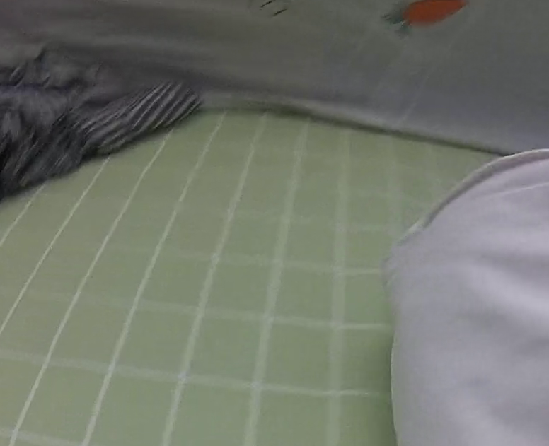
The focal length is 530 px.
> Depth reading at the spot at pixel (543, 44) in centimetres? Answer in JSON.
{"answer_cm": 44.0}
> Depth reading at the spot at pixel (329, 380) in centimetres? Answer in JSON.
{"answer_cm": 26.1}
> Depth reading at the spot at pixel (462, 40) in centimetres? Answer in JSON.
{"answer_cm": 45.1}
